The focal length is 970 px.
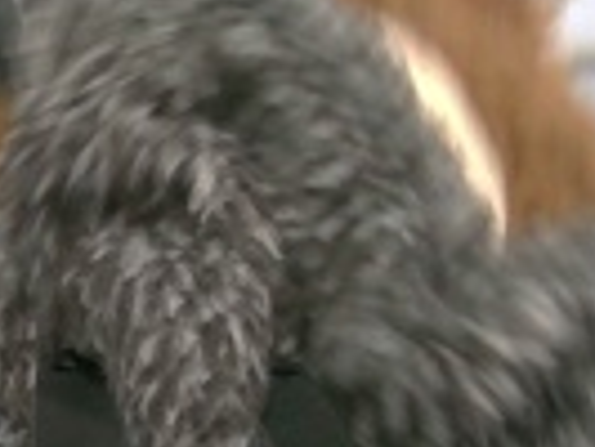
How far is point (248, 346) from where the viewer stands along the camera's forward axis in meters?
0.09

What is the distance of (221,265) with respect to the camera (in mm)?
96

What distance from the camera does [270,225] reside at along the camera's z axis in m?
0.10

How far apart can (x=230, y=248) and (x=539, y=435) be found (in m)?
0.04

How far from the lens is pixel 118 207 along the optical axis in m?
0.10

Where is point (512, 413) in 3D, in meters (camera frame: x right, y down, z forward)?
(0.021, 0.019, 0.102)

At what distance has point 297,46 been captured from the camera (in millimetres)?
120

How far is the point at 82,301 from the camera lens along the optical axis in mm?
96

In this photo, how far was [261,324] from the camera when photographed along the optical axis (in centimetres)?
9.4

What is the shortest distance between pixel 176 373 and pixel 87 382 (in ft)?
0.04

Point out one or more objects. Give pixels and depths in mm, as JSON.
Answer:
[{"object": "grey knit garment", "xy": [284, 216], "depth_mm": 109}]

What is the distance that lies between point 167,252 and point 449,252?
0.03 metres

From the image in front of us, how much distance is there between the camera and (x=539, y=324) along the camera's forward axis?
106 mm

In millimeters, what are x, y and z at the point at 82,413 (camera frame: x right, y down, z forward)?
(-19, 17, 86)

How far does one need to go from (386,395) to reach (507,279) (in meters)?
0.02
